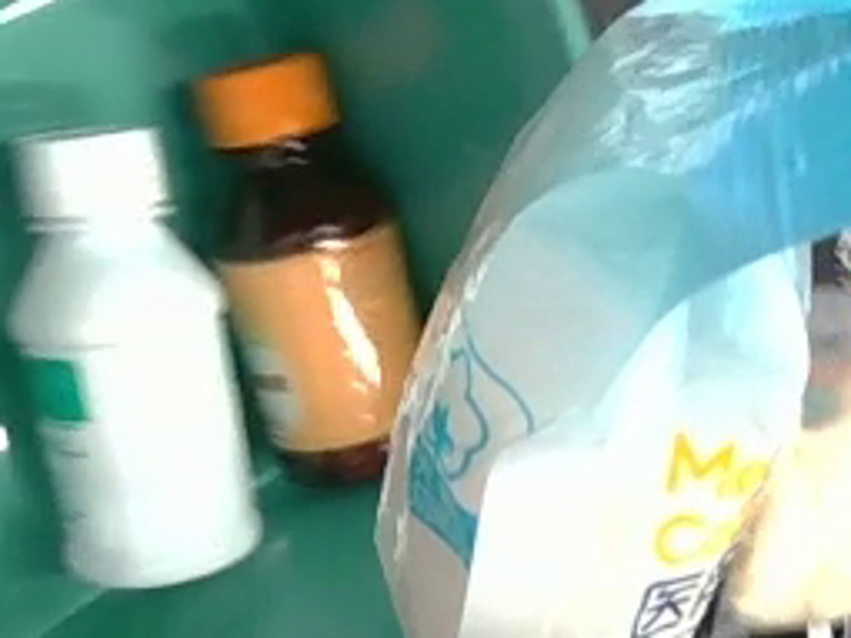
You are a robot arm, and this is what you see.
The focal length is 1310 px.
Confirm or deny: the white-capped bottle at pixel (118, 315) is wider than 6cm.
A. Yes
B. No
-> B. No
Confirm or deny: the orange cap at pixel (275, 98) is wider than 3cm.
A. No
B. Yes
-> A. No
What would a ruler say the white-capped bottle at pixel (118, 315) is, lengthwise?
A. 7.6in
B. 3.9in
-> B. 3.9in
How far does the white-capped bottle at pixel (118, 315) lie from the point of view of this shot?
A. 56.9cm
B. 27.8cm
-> B. 27.8cm
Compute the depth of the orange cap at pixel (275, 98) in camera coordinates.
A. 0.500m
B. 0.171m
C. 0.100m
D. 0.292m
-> D. 0.292m
